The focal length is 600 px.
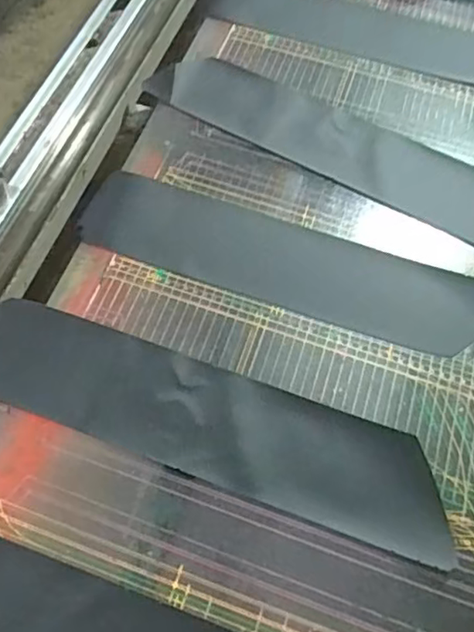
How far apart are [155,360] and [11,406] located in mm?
134

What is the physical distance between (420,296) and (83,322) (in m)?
0.33

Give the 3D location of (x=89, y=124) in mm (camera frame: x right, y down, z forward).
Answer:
(-167, -214, 669)

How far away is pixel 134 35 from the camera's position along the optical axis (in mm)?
693

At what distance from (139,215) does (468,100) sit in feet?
1.34

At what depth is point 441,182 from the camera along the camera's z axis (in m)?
0.67

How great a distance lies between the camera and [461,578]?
486 millimetres

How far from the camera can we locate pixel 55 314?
560 mm

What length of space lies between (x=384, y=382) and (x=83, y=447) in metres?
0.28

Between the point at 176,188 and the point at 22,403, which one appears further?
the point at 176,188

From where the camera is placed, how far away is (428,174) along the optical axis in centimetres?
67.0

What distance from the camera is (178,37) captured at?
754 millimetres

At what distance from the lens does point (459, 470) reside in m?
0.53

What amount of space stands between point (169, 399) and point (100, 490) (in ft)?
0.32

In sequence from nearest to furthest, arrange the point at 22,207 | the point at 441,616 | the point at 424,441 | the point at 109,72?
1. the point at 441,616
2. the point at 424,441
3. the point at 22,207
4. the point at 109,72

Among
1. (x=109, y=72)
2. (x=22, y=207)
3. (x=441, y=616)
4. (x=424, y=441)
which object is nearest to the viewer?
(x=441, y=616)

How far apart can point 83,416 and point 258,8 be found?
1.858 ft

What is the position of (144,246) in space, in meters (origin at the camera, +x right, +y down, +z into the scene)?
(-0.095, -0.071, 0.611)

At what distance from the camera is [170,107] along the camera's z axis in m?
0.68

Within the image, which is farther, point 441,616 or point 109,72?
point 109,72

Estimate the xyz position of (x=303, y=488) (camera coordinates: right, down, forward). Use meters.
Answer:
(0.055, 0.146, 0.504)

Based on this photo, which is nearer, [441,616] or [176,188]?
[441,616]

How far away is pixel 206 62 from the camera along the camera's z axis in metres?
0.71
